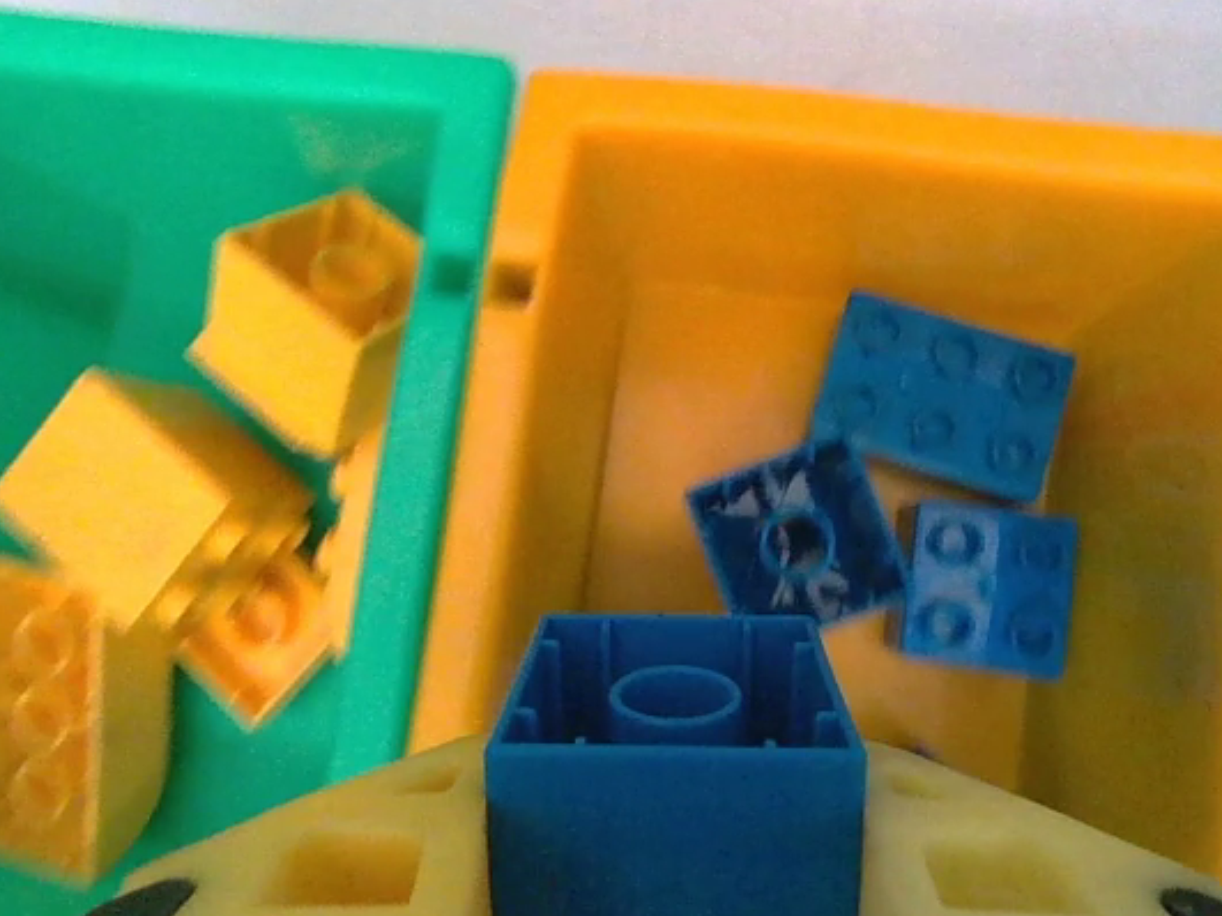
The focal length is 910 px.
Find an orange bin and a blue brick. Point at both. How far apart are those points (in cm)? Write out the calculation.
Orange bin: pixel (691, 226), depth ≈ 16.6 cm
Blue brick: pixel (935, 394), depth ≈ 18.0 cm
Gap across the image ≈ 5.7 cm
Depth gap = 18.0 - 16.6 = 1.4 cm
Distance = √(gap across the image² + depth gap²) = √(5.7² + 1.4²) = 5.9 cm
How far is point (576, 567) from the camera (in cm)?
18.2
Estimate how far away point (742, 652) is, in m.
0.097
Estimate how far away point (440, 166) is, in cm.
13.4
